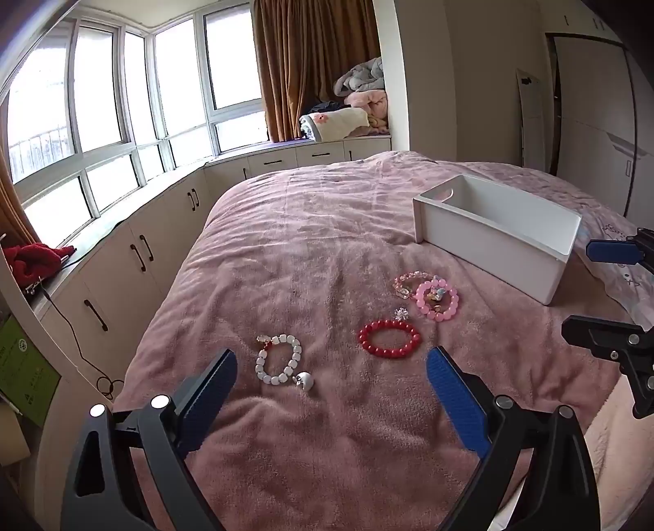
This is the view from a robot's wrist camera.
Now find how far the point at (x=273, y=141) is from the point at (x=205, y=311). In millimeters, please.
2143 millimeters

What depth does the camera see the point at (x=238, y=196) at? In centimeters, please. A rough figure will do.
78 centimeters

